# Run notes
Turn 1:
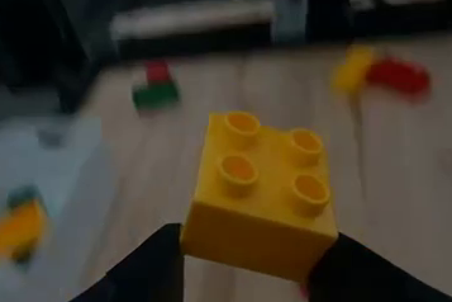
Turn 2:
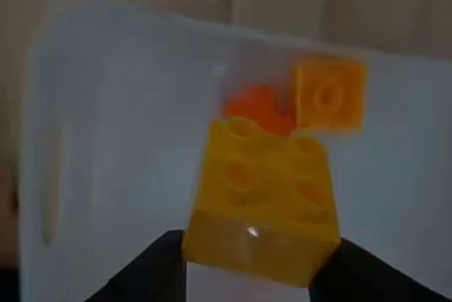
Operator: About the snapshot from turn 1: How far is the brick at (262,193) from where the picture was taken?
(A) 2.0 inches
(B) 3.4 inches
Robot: (B)
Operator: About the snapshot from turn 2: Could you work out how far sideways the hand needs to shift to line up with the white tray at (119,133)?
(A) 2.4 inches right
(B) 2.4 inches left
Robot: (B)
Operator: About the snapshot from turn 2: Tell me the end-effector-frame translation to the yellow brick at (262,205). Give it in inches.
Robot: 0.0 inches right, then 0.8 inches up, then 0.7 inches back
